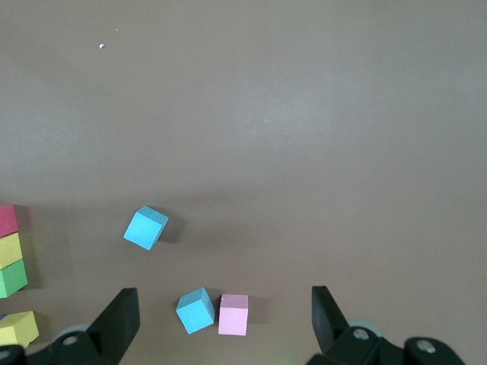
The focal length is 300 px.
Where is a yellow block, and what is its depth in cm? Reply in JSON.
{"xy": [11, 254], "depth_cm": 61.7}
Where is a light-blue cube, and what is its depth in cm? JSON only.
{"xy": [148, 223], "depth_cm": 58.7}
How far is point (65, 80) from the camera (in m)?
0.606
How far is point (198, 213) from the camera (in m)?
0.645
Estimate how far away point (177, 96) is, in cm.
61.3
